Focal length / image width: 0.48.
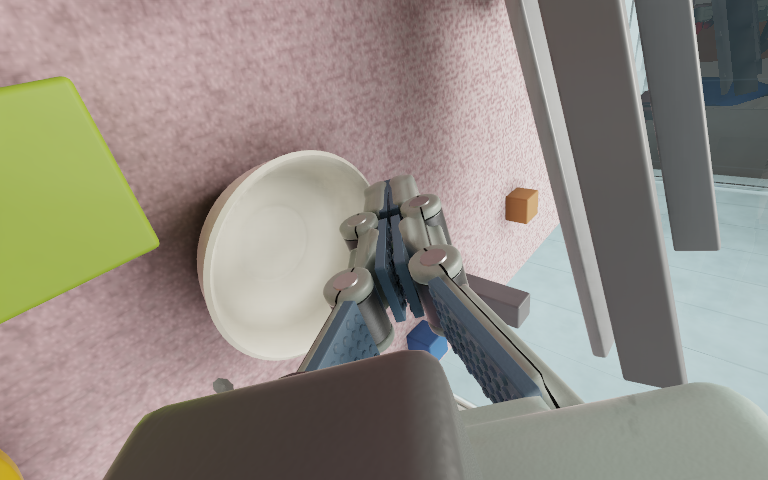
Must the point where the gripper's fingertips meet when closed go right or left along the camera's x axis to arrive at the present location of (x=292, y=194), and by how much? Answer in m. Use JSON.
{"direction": "left", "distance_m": 0.053}

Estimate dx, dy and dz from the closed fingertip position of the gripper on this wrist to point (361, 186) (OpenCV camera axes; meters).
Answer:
(-0.017, -0.017, 0.022)

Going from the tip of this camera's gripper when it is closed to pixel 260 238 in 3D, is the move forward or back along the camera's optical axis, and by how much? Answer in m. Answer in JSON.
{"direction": "forward", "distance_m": 0.019}

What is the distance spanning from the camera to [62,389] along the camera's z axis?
148mm

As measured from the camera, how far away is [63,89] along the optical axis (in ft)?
0.302

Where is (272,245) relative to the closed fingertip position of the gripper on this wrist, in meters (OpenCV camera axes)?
(-0.064, 0.013, 0.026)

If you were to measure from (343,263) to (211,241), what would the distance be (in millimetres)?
91

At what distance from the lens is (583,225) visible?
0.663ft

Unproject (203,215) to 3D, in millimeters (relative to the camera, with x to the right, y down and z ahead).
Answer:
(-83, -11, 174)

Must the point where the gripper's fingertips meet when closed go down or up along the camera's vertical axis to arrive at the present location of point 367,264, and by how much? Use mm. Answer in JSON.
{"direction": "down", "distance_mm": 18}

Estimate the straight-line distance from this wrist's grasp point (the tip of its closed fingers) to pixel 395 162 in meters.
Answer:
0.105

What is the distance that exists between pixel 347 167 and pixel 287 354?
94mm

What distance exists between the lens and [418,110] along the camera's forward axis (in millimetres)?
273

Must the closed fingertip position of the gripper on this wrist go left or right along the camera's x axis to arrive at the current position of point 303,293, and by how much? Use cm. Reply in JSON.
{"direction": "left", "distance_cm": 5.1}

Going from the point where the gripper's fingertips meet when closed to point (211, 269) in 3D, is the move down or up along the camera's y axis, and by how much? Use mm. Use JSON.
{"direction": "down", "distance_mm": 21}

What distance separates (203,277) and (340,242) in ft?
0.297

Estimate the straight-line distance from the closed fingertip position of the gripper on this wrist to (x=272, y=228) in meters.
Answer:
0.067

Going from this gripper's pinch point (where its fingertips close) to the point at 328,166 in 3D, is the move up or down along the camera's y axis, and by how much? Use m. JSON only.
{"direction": "up", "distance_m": 0.025}

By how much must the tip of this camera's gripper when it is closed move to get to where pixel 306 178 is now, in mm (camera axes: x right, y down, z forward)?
(-45, -21, 22)

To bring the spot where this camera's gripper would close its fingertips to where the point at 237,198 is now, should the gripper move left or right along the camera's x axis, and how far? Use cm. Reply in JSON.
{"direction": "left", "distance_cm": 6.1}
